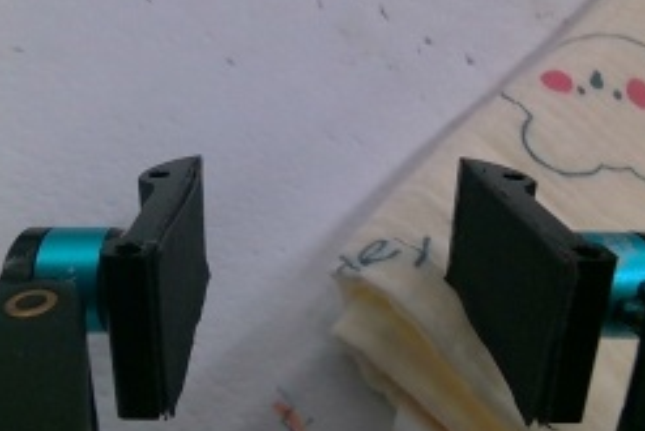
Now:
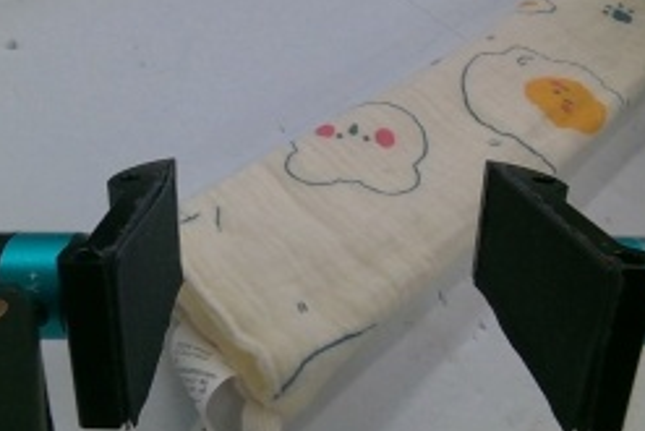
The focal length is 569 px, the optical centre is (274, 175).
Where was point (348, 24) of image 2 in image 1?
out of view
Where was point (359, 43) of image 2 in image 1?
out of view
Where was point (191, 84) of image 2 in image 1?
out of view
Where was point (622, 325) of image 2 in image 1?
on the gripper
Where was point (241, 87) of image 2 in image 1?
out of view
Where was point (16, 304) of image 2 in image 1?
on the gripper
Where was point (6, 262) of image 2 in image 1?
on the gripper
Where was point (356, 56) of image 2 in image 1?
out of view
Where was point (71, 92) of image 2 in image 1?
out of view
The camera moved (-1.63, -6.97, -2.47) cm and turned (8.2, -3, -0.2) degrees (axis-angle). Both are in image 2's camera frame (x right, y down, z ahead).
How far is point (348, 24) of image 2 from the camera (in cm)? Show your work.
Same point in image 1: out of view, so can't triangulate
Depth ≈ 30.0 cm
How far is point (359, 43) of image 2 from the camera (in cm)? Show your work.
Same point in image 1: out of view, so can't triangulate
Depth ≈ 29.2 cm
